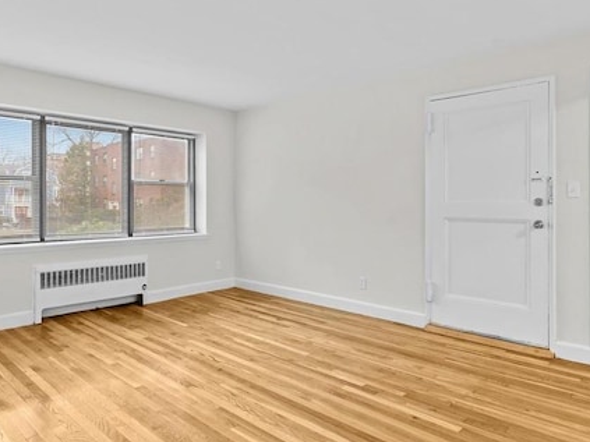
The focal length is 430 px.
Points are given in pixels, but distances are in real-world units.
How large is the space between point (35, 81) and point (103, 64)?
0.78 meters

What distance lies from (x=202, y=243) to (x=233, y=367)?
2.66 m

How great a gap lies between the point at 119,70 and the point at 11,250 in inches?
76.9

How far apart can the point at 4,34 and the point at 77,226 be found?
2037 millimetres

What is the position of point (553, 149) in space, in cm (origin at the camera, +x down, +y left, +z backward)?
(-55, -196, -331)

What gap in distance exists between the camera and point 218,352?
336cm

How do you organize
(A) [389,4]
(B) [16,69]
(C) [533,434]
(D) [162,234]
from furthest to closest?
(D) [162,234], (B) [16,69], (A) [389,4], (C) [533,434]

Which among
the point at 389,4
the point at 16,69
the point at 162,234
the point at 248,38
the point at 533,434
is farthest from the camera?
the point at 162,234

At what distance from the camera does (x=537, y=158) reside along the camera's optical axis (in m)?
3.39

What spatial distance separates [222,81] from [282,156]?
4.10ft

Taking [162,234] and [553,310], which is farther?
[162,234]

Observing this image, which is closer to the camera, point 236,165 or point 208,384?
point 208,384

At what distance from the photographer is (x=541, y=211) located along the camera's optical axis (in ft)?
11.1

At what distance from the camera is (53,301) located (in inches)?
164

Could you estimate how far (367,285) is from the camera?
4.47m

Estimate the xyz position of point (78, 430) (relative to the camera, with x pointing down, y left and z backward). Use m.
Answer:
(1.07, 1.11, -2.18)

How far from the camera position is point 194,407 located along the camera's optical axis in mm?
2442

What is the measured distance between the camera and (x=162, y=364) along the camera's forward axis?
308 centimetres

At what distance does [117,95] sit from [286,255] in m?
2.65

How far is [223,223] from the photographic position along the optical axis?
5.73 m

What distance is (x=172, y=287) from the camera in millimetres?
5142

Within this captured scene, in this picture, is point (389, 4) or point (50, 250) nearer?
point (389, 4)

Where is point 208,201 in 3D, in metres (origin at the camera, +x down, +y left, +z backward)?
(-0.26, 1.14, -5.52)
